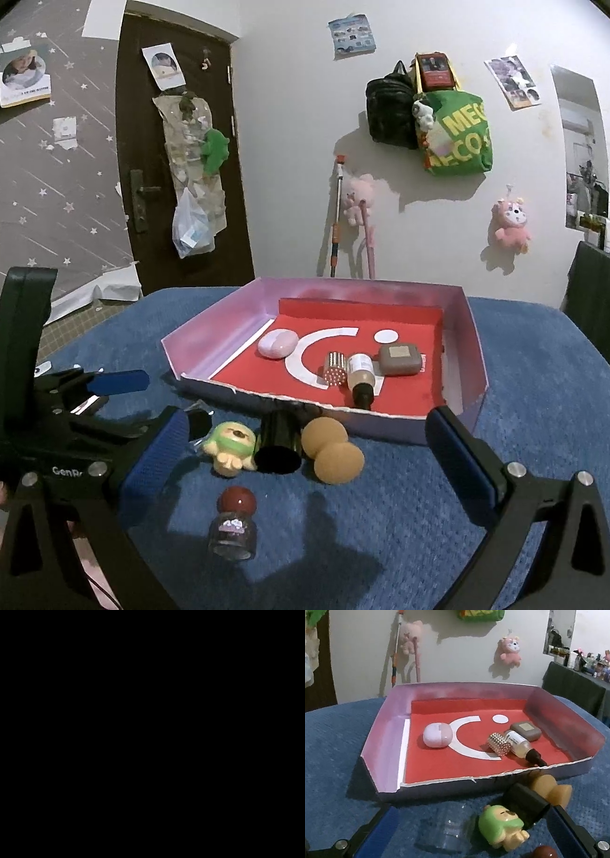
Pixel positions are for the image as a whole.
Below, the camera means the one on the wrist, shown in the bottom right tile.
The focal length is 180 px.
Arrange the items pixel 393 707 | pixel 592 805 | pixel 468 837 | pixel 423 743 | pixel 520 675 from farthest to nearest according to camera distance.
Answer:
1. pixel 520 675
2. pixel 393 707
3. pixel 423 743
4. pixel 592 805
5. pixel 468 837

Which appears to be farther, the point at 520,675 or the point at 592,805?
the point at 520,675

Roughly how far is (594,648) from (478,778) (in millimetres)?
2008

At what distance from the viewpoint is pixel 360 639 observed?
109.6 centimetres

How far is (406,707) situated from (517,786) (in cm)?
27.2

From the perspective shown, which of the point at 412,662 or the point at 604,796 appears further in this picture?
the point at 412,662

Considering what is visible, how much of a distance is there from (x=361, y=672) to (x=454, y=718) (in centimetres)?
126.2

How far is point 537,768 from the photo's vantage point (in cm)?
18.5

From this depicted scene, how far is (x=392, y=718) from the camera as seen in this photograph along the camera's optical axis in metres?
0.327

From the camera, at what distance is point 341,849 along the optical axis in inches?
2.18

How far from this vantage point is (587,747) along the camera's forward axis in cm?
23.8

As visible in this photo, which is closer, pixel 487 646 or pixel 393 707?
pixel 393 707

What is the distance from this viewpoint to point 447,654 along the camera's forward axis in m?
1.278

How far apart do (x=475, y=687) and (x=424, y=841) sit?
298mm

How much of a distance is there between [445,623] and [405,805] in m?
1.310

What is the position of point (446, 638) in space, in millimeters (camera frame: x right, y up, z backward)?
(-90, 714, -1209)

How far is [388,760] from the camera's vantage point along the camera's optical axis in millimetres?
243

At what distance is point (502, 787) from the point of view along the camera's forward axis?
19.7 cm

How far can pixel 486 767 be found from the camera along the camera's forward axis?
24.1cm

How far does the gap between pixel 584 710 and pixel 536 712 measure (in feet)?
0.854

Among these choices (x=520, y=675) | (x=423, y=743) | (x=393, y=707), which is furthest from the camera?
(x=520, y=675)

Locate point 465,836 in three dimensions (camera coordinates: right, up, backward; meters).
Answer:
(0.007, -0.099, -0.156)

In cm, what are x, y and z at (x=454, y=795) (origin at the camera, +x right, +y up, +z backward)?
(-0.4, -6.6, -19.0)
